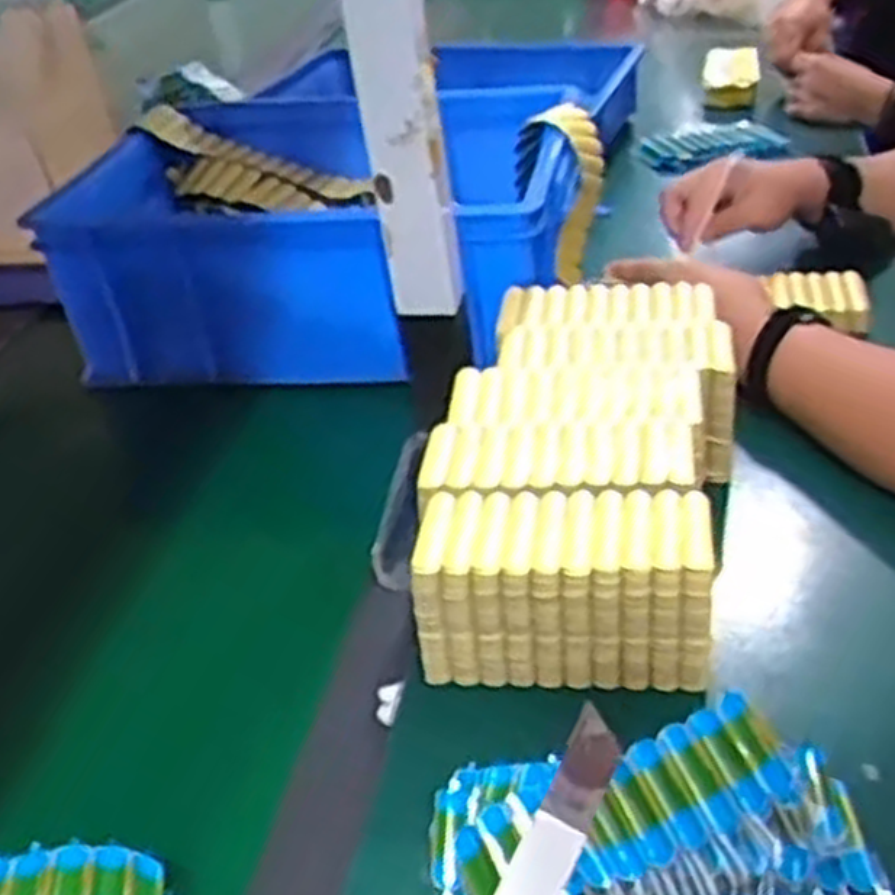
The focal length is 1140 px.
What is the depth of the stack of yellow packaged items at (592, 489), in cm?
71.8
